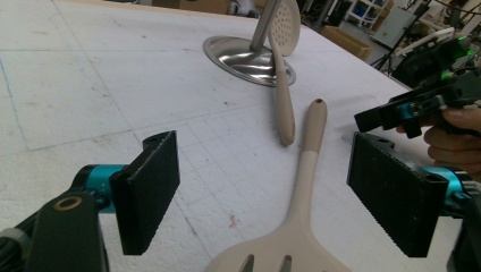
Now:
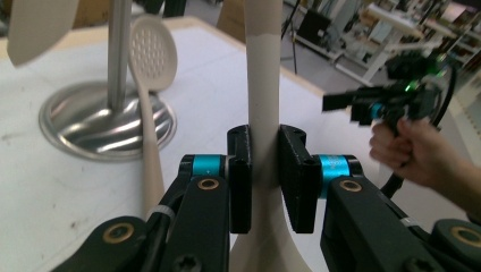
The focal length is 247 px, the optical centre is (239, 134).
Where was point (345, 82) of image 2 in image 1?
hidden
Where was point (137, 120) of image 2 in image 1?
[269, 66]
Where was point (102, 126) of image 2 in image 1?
[245, 61]
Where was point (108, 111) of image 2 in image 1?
[249, 54]
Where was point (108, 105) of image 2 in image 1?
[249, 49]
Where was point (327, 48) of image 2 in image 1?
hidden
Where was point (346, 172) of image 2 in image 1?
on the gripper
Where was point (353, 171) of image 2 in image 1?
on the gripper
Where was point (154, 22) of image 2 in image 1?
[292, 3]
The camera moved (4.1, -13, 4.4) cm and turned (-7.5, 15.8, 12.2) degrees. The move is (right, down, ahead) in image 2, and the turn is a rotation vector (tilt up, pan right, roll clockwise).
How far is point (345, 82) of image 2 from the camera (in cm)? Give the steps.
Same point in image 1: hidden, so can't triangulate
Depth ≈ 259.9 cm
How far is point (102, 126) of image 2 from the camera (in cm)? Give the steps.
Same point in image 1: (245, 61)
Lens distortion: small
With the camera's turn undone = (245, 61) rotated by (7.5, -15.8, -12.2) degrees = (153, 28)
Parallax in y = 28 - 126 = -98 px
Pixels from centre = 28 - 134 = -106 px
Depth = (focal length × move down - pixels from centre × move ahead) / parallax = (247 × (-13) - (-106) × 4.4) / (-98) = (-3211 - (-466.4)) / (-98) = -2744.6 / (-98) = 28.0 cm
